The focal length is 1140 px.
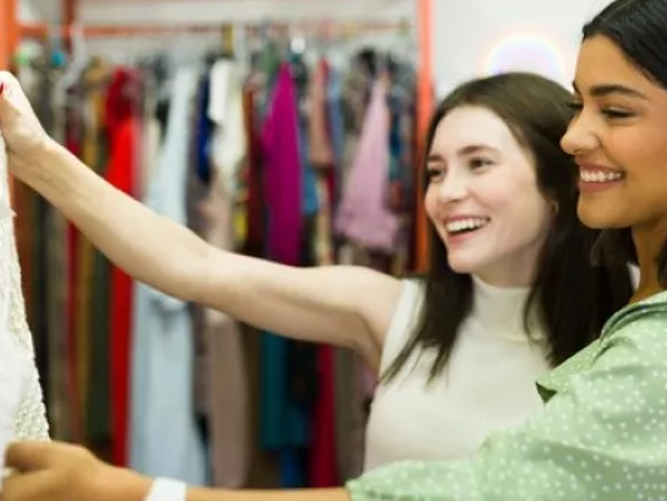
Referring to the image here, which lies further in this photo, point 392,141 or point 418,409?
point 392,141

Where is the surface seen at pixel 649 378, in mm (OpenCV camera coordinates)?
(253, 102, 918)

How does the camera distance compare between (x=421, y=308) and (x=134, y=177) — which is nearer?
(x=421, y=308)

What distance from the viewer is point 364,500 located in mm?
847

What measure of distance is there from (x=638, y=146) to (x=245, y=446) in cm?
221

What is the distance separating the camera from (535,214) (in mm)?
1716

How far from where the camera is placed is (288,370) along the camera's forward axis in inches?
124

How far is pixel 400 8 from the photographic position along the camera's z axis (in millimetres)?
3683

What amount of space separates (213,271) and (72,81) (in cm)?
162

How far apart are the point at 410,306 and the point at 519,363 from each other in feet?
0.69

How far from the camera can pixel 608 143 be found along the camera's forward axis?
1.09m

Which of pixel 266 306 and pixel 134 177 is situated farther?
pixel 134 177

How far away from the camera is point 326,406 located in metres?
3.16

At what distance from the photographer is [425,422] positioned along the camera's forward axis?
165 cm

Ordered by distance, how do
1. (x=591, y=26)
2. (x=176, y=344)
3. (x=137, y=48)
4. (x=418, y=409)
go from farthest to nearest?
(x=137, y=48)
(x=176, y=344)
(x=418, y=409)
(x=591, y=26)

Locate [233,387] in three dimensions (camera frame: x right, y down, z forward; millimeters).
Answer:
(-265, 363, 3073)

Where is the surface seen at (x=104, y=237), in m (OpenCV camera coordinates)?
(-0.31, -0.02, 1.54)

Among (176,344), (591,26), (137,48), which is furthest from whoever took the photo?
(137,48)

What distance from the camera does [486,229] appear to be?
170cm

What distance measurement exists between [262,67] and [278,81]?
100 millimetres

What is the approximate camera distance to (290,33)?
3.52 m

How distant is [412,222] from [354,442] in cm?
62

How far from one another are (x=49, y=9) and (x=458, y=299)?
229 centimetres
